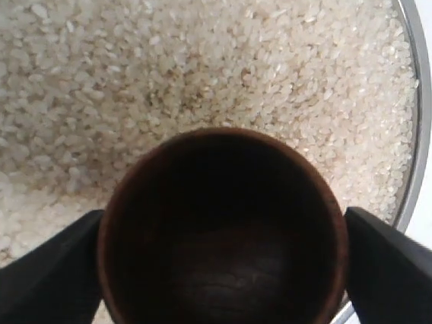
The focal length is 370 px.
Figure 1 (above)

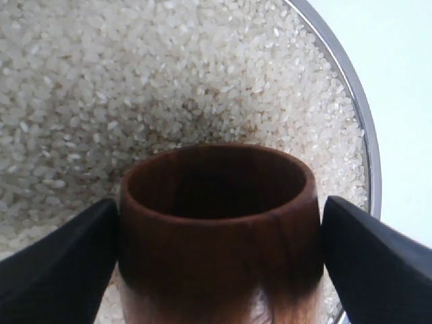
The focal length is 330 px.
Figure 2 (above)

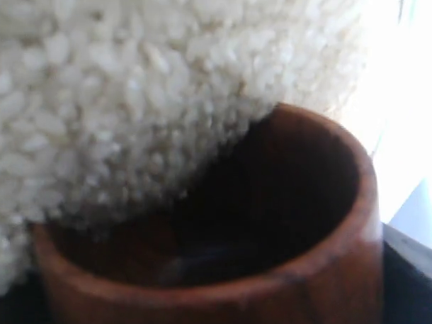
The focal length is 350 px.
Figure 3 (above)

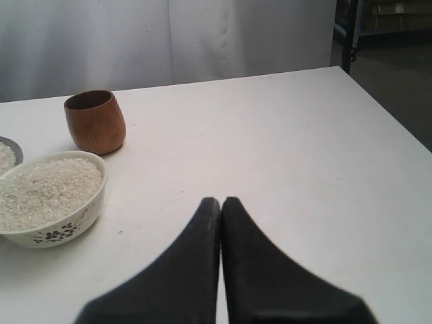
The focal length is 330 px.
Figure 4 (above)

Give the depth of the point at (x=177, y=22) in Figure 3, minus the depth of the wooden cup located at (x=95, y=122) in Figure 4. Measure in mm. -371 millimetres.
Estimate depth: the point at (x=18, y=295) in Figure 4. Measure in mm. 298 millimetres.
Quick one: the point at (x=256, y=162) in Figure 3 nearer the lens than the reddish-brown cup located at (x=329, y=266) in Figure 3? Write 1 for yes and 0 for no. 0
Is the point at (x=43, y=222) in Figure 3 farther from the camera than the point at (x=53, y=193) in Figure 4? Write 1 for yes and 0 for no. 0
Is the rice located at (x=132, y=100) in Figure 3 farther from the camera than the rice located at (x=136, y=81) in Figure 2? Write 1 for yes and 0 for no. 0
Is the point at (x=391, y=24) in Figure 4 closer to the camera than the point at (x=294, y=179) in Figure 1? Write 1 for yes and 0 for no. 0
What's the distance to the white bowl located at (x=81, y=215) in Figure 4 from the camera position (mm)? 313 millimetres.
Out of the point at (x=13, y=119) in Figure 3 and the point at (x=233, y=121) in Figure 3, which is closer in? The point at (x=13, y=119) in Figure 3.
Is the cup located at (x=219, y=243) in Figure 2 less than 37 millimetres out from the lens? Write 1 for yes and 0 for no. 0
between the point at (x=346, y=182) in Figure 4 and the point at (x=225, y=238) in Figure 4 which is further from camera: The point at (x=346, y=182) in Figure 4.
